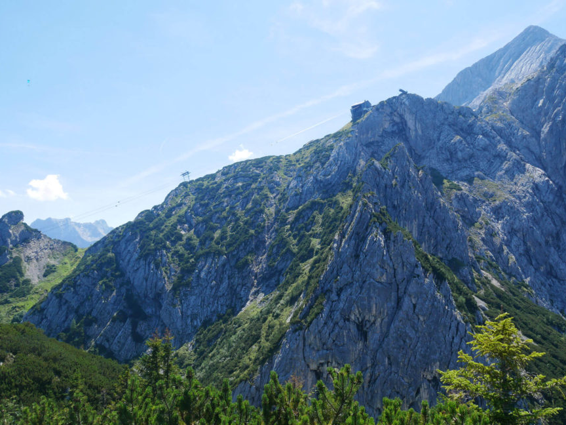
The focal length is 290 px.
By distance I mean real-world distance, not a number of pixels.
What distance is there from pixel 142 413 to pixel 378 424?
12.6 metres

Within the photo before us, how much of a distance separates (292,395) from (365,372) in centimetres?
4642

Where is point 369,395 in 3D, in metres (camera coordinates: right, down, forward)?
(16.44, 34.85, 53.55)

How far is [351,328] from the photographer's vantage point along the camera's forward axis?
59.4 meters

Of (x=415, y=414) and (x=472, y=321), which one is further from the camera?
(x=472, y=321)

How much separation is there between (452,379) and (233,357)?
68928mm

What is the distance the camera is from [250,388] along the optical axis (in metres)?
58.9

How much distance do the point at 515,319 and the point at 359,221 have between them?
1848 inches

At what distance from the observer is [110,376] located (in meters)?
70.5

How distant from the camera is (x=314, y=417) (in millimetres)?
15328

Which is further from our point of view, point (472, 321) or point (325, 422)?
point (472, 321)

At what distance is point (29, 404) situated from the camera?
172 ft

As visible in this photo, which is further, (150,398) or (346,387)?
(150,398)

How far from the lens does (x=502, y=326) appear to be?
15.2 meters

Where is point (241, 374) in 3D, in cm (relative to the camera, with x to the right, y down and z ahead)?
(-888, 3629, 6469)

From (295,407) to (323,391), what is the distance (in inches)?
97.0

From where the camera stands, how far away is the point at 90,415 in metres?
22.7

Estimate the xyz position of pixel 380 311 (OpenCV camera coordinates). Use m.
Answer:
(20.74, 21.18, 59.47)

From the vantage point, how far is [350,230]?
2887 inches

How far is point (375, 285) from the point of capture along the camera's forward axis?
61.1 metres

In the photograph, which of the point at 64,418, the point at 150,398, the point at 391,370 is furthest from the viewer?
the point at 391,370

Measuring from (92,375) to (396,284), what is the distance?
227 ft

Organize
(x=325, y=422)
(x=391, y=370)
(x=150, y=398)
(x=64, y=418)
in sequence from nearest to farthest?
(x=325, y=422), (x=150, y=398), (x=64, y=418), (x=391, y=370)
